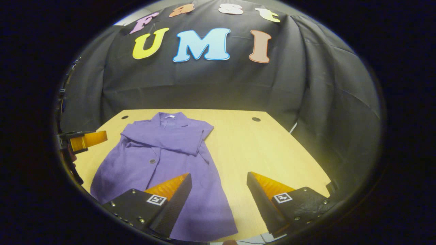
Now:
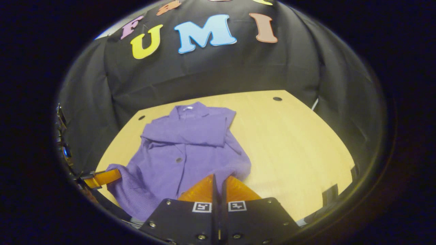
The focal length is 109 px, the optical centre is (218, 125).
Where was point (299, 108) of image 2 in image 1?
[277, 129]
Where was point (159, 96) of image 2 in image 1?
[146, 100]
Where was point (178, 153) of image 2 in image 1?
[153, 155]
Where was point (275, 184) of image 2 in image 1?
[242, 194]
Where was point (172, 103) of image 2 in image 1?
[156, 109]
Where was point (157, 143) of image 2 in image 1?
[135, 143]
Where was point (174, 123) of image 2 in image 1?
[154, 128]
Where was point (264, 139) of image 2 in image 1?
[235, 153]
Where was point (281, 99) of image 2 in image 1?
[260, 120]
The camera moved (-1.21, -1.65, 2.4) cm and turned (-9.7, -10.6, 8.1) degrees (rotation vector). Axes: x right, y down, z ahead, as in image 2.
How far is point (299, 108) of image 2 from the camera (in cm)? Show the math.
Match in image 1: (277, 129)
Lens distortion: too large to triangulate
Depth by eye ~ 43.4 cm
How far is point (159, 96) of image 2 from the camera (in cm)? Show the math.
Match in image 1: (146, 100)
Lens distortion: too large to triangulate
Depth by eye ~ 66.9 cm
